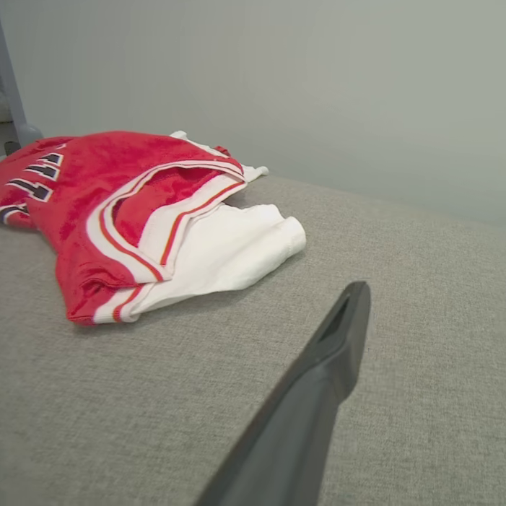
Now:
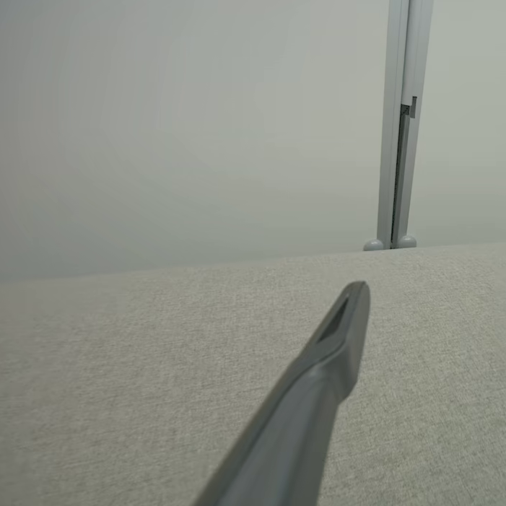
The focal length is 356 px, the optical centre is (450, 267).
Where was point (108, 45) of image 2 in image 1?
[382, 33]
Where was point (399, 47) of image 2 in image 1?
out of view
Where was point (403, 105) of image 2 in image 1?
out of view
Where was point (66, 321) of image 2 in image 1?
[347, 212]
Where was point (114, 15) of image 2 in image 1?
[393, 13]
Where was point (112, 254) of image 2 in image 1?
[326, 182]
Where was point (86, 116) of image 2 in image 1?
[349, 80]
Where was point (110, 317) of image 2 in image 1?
[370, 218]
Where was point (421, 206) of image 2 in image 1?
out of view
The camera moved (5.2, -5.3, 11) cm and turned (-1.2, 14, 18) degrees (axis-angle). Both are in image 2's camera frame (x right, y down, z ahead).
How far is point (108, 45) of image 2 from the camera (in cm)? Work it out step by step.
In image 1: (382, 33)
Lens distortion: too large to triangulate
Depth ≈ 39.8 cm
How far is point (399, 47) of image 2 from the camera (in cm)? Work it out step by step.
In image 1: out of view, so can't triangulate
Depth ≈ 54.7 cm
